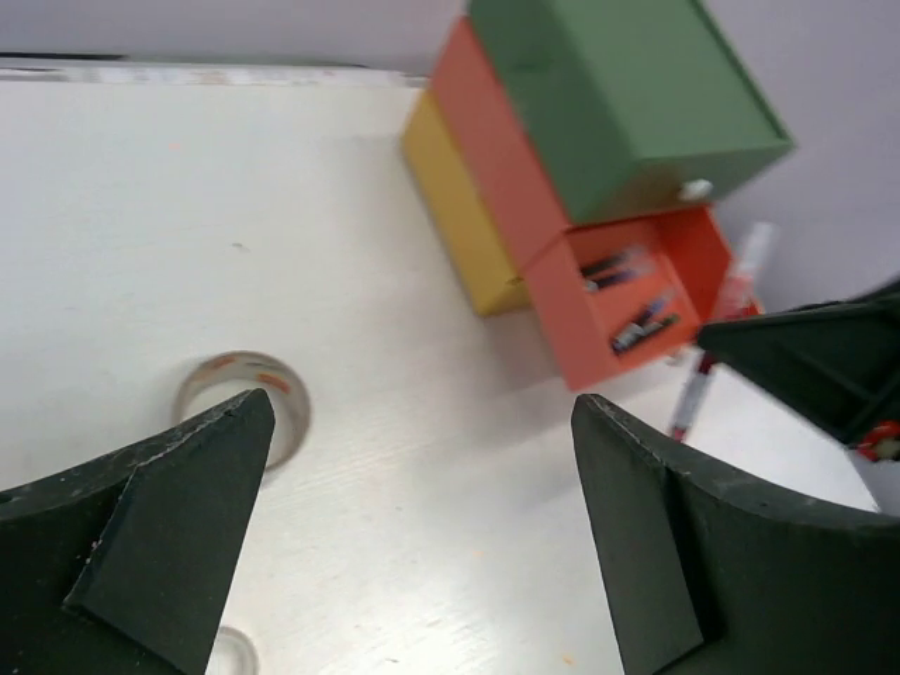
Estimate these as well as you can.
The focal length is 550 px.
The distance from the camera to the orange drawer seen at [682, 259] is 51.2 centimetres.
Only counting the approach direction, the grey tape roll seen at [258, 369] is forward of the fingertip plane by 14.6 centimetres.
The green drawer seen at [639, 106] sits 29.2 centimetres from the gripper's fingertips.
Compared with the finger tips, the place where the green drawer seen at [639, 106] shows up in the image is higher.
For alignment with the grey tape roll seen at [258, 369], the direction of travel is left.
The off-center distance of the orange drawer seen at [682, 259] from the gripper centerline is 23.0 centimetres to the right.
